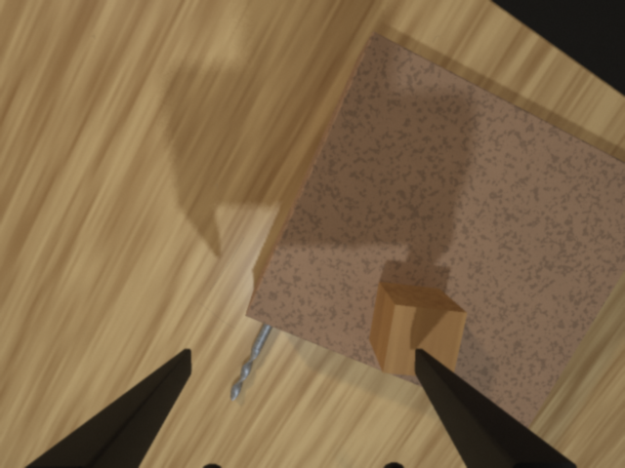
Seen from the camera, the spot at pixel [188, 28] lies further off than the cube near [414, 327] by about 3.9 cm.
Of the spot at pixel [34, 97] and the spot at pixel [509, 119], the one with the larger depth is the spot at pixel [34, 97].
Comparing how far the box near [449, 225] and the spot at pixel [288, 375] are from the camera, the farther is the spot at pixel [288, 375].
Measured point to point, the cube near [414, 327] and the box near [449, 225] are 5.3 cm apart.
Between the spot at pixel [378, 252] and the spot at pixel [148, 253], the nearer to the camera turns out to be the spot at pixel [378, 252].
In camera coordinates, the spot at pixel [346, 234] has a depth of 17.6 cm.
